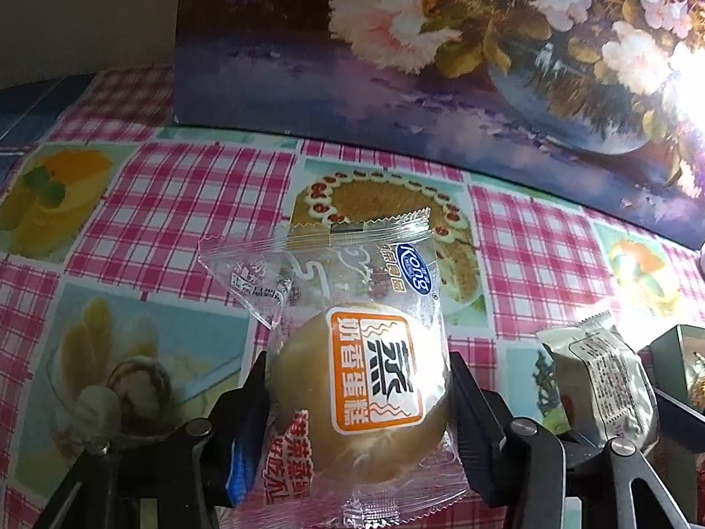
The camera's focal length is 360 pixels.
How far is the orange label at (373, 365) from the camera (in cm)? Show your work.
Actual size ≈ 3.0 cm
Endpoints: (369, 312), (379, 428)
Apparent size = √((379 − 369)² + (428 − 312)²) = 116 px
Distance from the camera = focal length × actual size ÷ apparent size = 360 × 3.0 ÷ 116 = 9.3 cm
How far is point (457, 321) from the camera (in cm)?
18.2
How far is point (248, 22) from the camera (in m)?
0.191
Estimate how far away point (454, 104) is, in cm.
22.7
